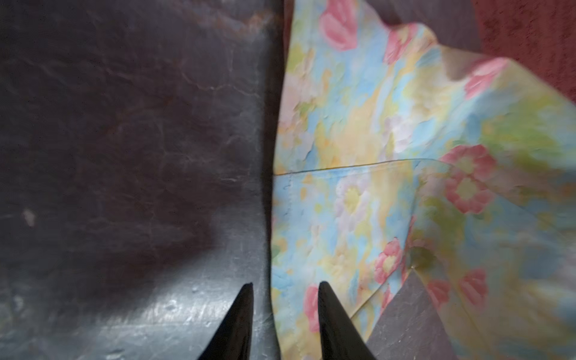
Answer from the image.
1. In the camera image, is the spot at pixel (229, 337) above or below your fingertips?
below
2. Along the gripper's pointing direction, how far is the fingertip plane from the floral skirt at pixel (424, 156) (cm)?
around 13.5 centimeters
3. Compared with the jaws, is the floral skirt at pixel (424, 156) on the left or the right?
right
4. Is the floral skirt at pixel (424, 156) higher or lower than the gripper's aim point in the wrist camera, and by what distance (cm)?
up: 1.2 centimeters
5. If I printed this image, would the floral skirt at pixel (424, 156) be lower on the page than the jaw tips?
no
